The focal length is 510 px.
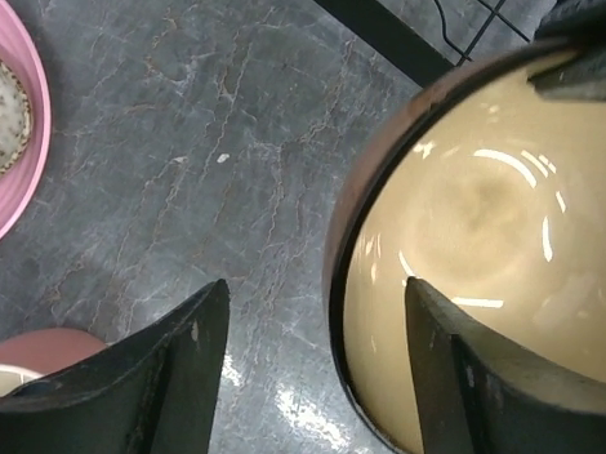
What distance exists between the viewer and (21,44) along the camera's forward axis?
11.42 inches

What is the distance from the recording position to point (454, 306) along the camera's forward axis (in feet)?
0.38

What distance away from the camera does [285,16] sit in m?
0.33

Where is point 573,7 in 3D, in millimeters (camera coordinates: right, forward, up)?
(62, 112, 50)

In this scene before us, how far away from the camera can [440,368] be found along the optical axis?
0.10m

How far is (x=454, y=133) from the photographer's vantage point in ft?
0.51

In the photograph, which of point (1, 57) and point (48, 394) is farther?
point (1, 57)

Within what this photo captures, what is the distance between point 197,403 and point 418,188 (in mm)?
95

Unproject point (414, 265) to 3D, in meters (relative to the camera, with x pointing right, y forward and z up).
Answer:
(0.038, 0.171, -0.013)

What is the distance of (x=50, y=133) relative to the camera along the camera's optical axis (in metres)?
0.32

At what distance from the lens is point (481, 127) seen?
0.15 metres

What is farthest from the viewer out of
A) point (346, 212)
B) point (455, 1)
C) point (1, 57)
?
point (455, 1)

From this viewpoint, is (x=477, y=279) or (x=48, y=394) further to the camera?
(x=477, y=279)

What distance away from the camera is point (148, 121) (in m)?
0.32

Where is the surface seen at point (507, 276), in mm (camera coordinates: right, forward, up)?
(75, 181, -18)

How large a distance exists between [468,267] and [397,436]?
6.8cm

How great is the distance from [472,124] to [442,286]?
0.191 ft

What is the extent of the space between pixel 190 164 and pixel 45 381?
0.842 ft

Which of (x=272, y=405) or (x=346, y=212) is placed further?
(x=272, y=405)

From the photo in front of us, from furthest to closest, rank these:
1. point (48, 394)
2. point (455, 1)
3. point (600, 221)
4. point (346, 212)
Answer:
1. point (455, 1)
2. point (600, 221)
3. point (346, 212)
4. point (48, 394)

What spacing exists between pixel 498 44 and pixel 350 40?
4.12 inches

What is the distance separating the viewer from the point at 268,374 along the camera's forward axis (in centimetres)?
34.2
